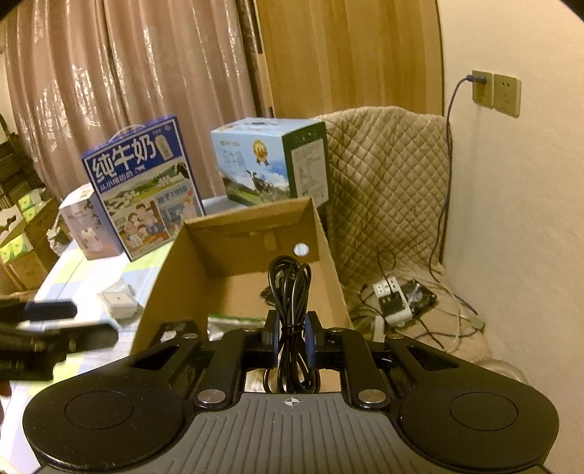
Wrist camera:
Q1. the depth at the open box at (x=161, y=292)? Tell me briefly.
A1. From where the picture was taken, the open box at (x=161, y=292) is about 307 millimeters away.

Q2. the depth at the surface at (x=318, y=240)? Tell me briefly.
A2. From where the picture was taken, the surface at (x=318, y=240) is about 409 millimeters away.

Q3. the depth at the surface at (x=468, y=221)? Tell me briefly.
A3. From where the picture was taken, the surface at (x=468, y=221) is about 668 millimeters away.

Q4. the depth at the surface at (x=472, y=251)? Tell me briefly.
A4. From where the picture was taken, the surface at (x=472, y=251) is about 664 millimeters away.

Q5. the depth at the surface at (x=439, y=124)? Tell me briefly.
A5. From where the picture was taken, the surface at (x=439, y=124) is about 624 millimeters away.

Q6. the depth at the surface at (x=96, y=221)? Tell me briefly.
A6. From where the picture was taken, the surface at (x=96, y=221) is about 535 millimeters away.

